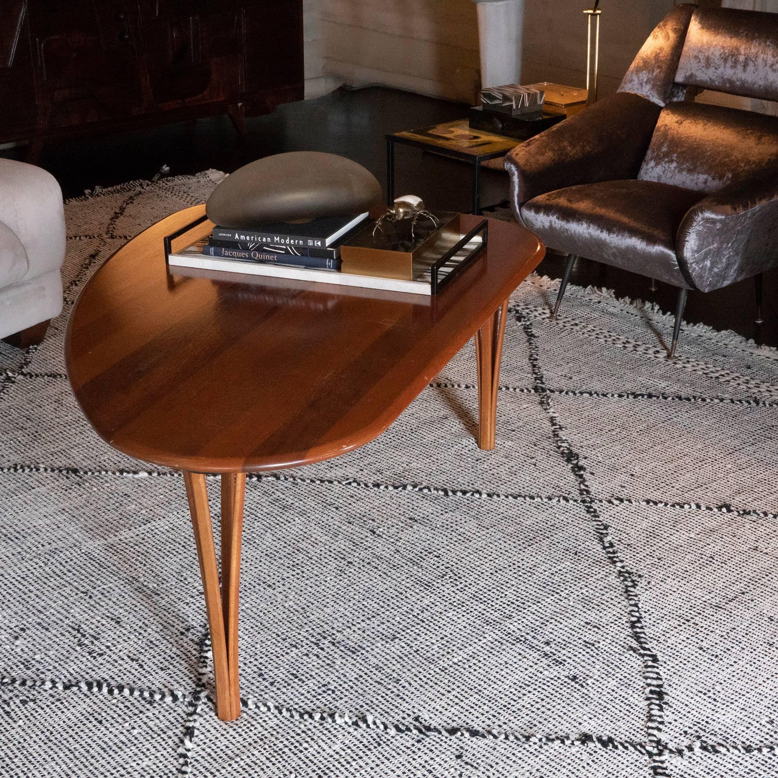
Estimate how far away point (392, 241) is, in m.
1.676
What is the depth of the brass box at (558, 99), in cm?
349.2
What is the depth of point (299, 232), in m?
1.733
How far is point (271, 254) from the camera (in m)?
1.727
